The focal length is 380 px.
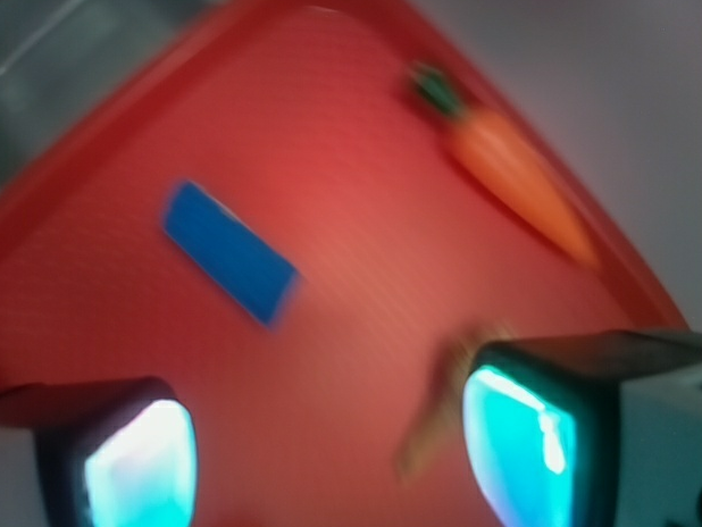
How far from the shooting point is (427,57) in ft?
0.645

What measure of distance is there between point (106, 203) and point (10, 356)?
86 mm

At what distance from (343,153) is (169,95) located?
91mm

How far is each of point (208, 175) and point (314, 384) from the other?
114mm

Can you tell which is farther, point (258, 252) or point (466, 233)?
point (466, 233)

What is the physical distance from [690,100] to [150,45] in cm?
33.3

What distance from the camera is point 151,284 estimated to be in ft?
0.561

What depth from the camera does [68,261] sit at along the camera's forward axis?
166mm

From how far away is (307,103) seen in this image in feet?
0.625

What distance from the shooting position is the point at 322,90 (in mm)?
192

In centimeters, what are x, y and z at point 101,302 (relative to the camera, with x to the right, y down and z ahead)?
(-11.7, 1.8, 16.7)

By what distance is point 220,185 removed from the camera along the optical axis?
0.180 metres

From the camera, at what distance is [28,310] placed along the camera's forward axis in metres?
0.161

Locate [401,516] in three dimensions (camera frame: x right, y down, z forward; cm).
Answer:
(2.5, 12.4, 17.8)

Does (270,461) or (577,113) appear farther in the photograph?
(577,113)

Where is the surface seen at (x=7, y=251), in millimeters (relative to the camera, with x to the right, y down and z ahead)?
(-165, -6, 161)

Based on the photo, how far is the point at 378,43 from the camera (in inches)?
7.86

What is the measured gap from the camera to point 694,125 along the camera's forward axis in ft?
0.748

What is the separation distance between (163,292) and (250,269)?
49 millimetres

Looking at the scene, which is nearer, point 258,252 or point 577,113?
point 258,252

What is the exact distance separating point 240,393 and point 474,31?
0.759ft
